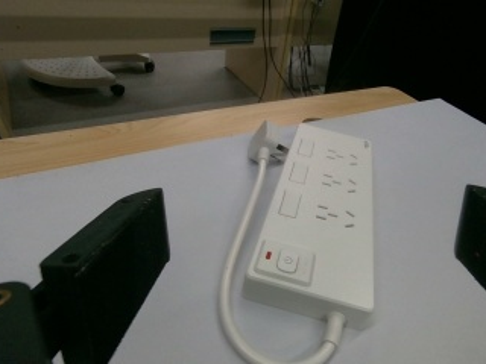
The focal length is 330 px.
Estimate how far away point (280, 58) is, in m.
1.619
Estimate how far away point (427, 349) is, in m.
0.217
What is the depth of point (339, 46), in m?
1.364
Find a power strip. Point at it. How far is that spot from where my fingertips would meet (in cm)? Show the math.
Where the fingertips would meet: at (304, 204), depth: about 11.4 cm
Power strip: at (310, 270), depth: about 22.0 cm
Forward = object depth - fingertip depth = 22.0 - 11.4 = 10.6 cm
Right of the fingertips: about 1.3 cm
Down from the fingertips: about 5.2 cm
Total distance = sqrt(forward^2 + right^2 + down^2) = sqrt(10.6^2 + 1.3^2 + 5.2^2) = 11.9 cm
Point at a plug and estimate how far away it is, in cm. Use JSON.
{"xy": [266, 137], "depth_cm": 32.6}
